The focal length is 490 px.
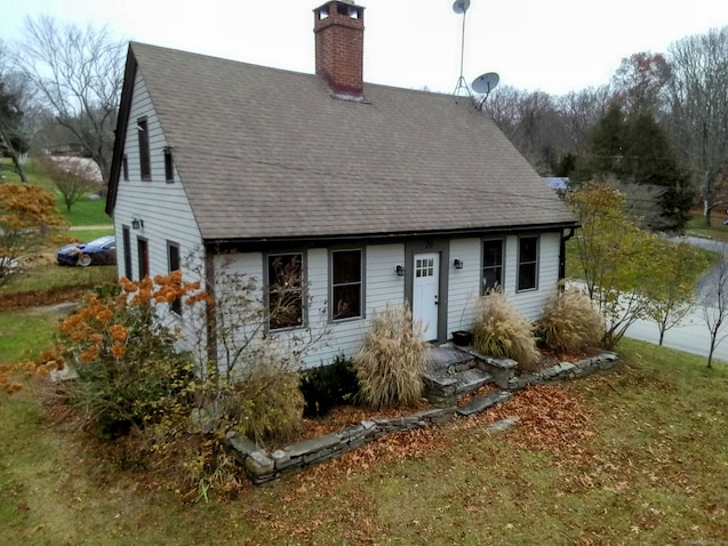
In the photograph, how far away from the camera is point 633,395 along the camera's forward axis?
9018 millimetres

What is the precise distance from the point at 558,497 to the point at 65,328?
20.4ft

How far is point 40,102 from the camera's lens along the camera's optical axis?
35807mm

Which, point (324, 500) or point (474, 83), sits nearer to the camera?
point (324, 500)

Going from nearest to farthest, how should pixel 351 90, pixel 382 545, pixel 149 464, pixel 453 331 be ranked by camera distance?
1. pixel 382 545
2. pixel 149 464
3. pixel 453 331
4. pixel 351 90

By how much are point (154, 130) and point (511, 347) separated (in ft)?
25.8

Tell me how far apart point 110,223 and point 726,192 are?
145ft

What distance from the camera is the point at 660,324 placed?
12.7 metres

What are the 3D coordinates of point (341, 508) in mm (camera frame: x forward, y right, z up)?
(5539, -260, -2680)

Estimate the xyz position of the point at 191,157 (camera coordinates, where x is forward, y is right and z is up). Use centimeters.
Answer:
(817, -289, 194)

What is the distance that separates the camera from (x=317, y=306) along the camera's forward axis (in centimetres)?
838

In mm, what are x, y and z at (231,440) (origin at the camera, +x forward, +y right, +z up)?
(6408, -1741, -2199)

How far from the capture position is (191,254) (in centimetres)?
725

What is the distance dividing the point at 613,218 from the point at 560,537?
9012 millimetres

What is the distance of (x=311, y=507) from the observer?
5571 mm

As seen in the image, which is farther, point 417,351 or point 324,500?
point 417,351

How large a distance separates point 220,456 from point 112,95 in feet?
121

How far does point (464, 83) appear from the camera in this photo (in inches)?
560

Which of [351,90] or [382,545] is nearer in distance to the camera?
[382,545]

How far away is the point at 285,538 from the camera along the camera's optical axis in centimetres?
505

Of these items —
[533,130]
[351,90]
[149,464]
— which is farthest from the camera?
[533,130]

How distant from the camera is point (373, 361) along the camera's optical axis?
7.88m

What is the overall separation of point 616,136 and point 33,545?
33.7 meters
